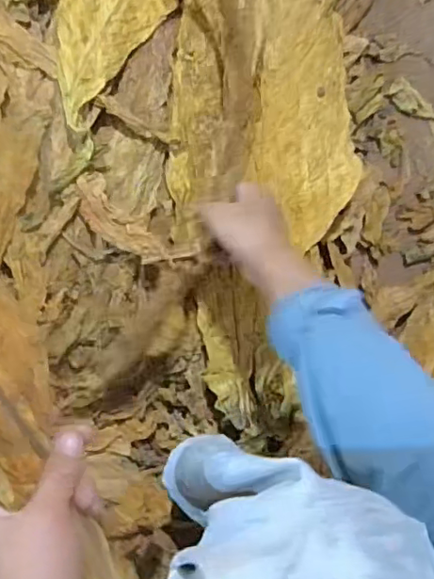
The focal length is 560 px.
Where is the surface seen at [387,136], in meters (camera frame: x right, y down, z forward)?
(0.206, -0.188, 0.708)

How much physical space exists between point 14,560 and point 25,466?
52 mm

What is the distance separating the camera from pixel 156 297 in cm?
55.8

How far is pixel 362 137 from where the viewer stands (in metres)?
0.71

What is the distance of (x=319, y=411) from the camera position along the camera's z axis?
387 millimetres

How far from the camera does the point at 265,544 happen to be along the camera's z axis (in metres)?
0.22

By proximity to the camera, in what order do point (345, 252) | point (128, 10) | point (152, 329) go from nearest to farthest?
point (152, 329)
point (128, 10)
point (345, 252)

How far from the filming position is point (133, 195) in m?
0.56

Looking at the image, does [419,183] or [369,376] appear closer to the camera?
[369,376]

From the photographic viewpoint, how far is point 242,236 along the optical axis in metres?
0.46

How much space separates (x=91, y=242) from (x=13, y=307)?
7.52 inches

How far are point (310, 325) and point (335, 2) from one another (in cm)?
44.8

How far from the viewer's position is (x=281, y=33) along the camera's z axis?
0.63 m

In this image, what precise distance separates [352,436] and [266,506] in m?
0.14

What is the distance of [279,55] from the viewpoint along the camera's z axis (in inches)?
24.77

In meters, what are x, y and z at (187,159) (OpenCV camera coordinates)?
(-0.031, -0.134, 0.576)

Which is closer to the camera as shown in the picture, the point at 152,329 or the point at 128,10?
the point at 152,329

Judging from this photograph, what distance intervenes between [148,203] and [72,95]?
0.13m

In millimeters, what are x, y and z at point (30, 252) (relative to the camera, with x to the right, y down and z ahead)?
(-187, -37, 541)

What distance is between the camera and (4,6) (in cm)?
54.6

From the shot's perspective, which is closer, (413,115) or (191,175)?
(191,175)

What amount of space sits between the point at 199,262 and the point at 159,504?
220 millimetres

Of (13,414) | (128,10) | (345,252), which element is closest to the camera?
(13,414)
